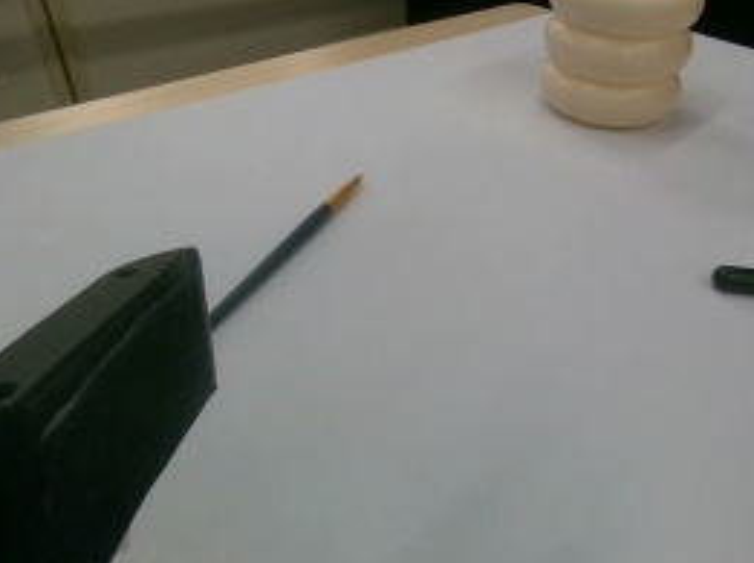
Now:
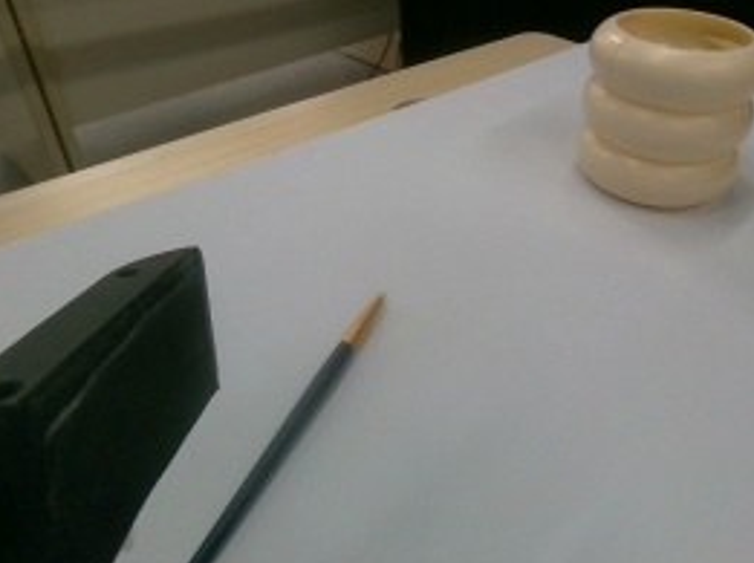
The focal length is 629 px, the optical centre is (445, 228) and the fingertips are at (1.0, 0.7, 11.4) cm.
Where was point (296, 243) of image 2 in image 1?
[287, 145]
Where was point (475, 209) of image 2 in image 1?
[448, 125]
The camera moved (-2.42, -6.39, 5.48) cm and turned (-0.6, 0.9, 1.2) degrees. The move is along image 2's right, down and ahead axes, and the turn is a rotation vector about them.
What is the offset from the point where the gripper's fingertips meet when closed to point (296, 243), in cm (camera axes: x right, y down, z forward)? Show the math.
In image 1: (287, 145)
Lens distortion: small
Corrected for the turn = (287, 145) rotated by (0.6, -0.9, -1.2) degrees = (274, 141)
Parallax in y = 141 - 243 = -102 px
Pixels from centre = 141 - 228 = -87 px
Depth = (focal length * move down - pixels from centre * move ahead) / parallax = (629 * (-6.39) - (-87) * 5.48) / (-102) = (-4019.31 - (-476.76)) / (-102) = -3542.55 / (-102) = 34.7 cm
Right of the camera = (x - centre x) * depth / focal length = (296 - 445) * 34.7 / 629 = -8.2 cm
Down from the camera = (y - centre y) * depth / focal length = (243 - 228) * 34.7 / 629 = 0.8 cm
From the fingertips = (right, down, depth) - fingertips = (-8.2, 0.8, 34.7) - (1.0, 0.7, 11.4) = (-9.2, 0.1, 23.3) cm
Is that point where the fingertips would close? no
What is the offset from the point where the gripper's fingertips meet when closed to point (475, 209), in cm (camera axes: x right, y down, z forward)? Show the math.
In image 1: (448, 125)
Lens distortion: small
Corrected for the turn = (448, 125) rotated by (0.6, -0.9, -1.2) degrees = (436, 118)
Parallax in y = 118 - 209 = -91 px
Pixels from centre = 118 - 228 = -110 px
Depth = (focal length * move down - pixels from centre * move ahead) / parallax = (629 * (-6.39) - (-110) * 5.48) / (-91) = (-4019.31 - (-602.8)) / (-91) = -3416.51 / (-91) = 37.5 cm
Right of the camera = (x - centre x) * depth / focal length = (475 - 445) * 37.5 / 629 = 1.8 cm
Down from the camera = (y - centre y) * depth / focal length = (209 - 228) * 37.5 / 629 = -1.1 cm
From the fingertips = (right, down, depth) - fingertips = (1.8, -1.1, 37.5) - (1.0, 0.7, 11.4) = (0.8, -1.8, 26.1) cm
Is that point where the fingertips would close? no
